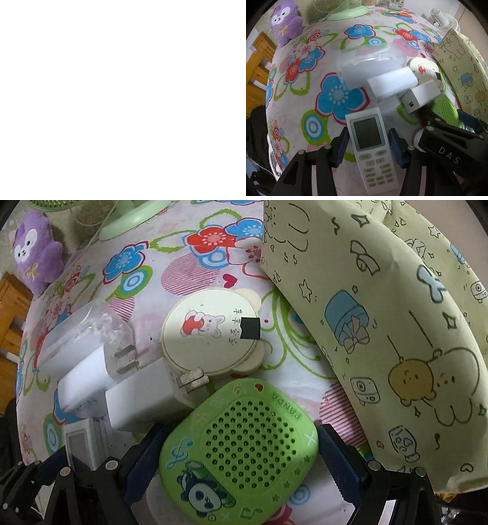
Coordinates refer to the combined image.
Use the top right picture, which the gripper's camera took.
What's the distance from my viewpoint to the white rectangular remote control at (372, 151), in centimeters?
roughly 9.8 cm
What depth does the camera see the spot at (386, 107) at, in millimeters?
roughly 133 mm
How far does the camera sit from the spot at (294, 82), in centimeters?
roughly 14.6 cm
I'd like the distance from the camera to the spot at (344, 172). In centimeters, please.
roughly 10.9 cm
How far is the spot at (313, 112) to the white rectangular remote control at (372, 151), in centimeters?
roughly 10.7 cm
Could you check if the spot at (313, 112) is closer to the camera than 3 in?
nope
